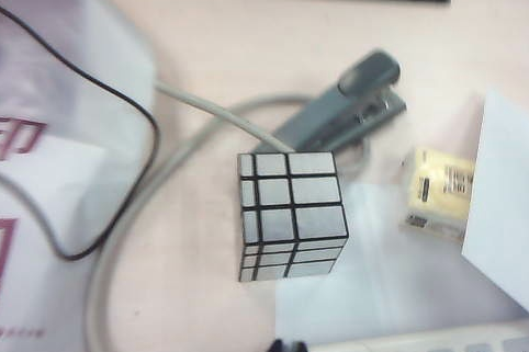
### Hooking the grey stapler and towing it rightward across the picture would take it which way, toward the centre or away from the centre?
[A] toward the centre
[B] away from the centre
B

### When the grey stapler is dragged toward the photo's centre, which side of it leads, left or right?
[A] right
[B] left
B

